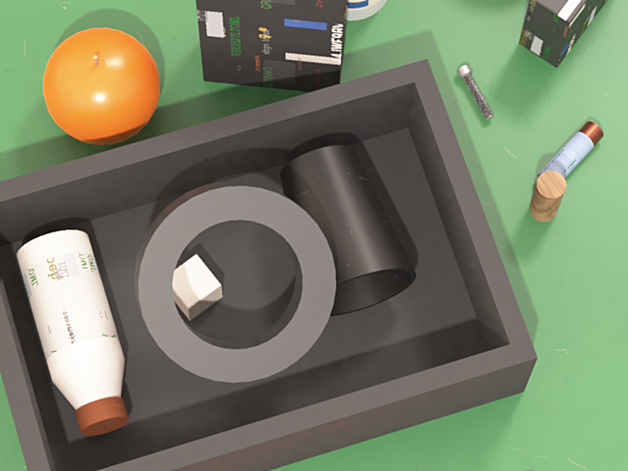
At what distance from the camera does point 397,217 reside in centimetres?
129.3

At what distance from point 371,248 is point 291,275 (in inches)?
3.23

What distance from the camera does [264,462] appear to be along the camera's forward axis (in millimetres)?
1217

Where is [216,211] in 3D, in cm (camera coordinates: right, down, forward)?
(-5.6, -1.4, 116.9)

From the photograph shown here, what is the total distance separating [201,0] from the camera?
47.82 inches

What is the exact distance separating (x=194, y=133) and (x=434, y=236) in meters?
0.170

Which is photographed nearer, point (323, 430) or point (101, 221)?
point (323, 430)

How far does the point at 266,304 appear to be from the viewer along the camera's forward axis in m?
1.273

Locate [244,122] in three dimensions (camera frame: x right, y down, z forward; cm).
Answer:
(-4.2, -6.8, 123.6)

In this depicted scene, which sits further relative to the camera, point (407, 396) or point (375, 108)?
point (375, 108)

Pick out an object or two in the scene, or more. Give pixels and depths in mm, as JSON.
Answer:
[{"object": "cube", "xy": [195, 287], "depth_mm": 1250}, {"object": "bottle", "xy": [76, 327], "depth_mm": 1219}]

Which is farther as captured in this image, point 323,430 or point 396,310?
point 396,310

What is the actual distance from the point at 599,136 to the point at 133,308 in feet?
1.036

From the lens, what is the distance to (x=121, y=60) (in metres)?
1.260

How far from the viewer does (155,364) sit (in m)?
1.259

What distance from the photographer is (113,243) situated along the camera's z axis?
4.217ft

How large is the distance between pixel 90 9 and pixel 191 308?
226 millimetres

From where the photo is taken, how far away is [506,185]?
4.280ft
